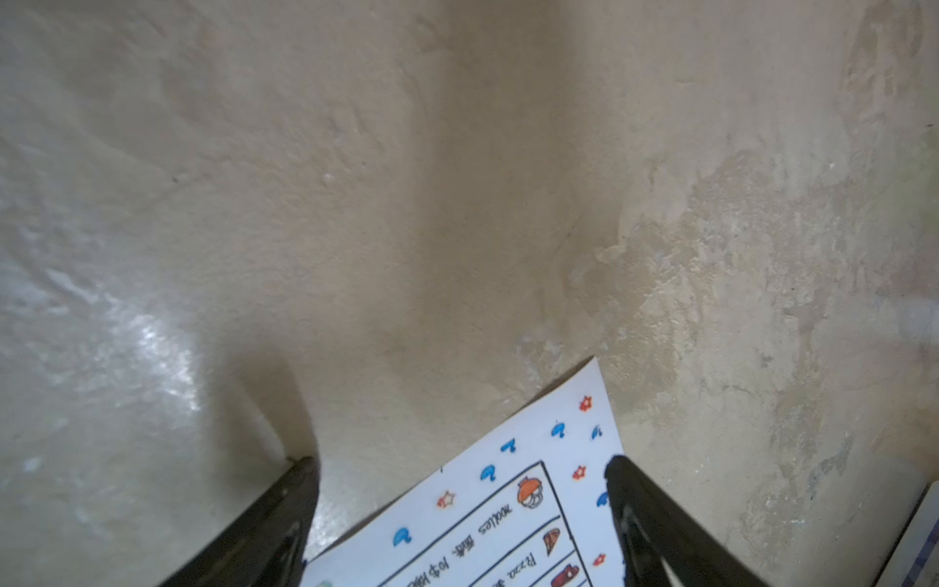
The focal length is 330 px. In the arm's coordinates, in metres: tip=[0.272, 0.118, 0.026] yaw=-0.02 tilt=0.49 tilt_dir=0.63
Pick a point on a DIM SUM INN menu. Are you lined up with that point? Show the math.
DIM SUM INN menu: at (506, 520)
Spot straight below the gripper: (447, 439)
Gap right in the image ~ 0.024 m
Gap up in the image ~ -0.040 m
Image right, in the arm's axes = (cos(yaw), sin(yaw)) = (cos(-0.02), sin(-0.02)) = (1.000, -0.020)
Image up, in the arm's axes = (-sin(yaw), cos(yaw)) = (0.020, 1.000)
Move = gap right * image right + gap up * image up = 0.024 * (1.000, -0.020) + (-0.040) * (0.020, 1.000) = (0.023, -0.040) m
Target = tip + move = (0.272, 0.118) + (0.023, -0.040) = (0.295, 0.078) m
Length of the move = sqrt(0.023**2 + (-0.040)**2) = 0.046 m
Lined up (within 0.02 m)? 0.046 >= 0.02, so no
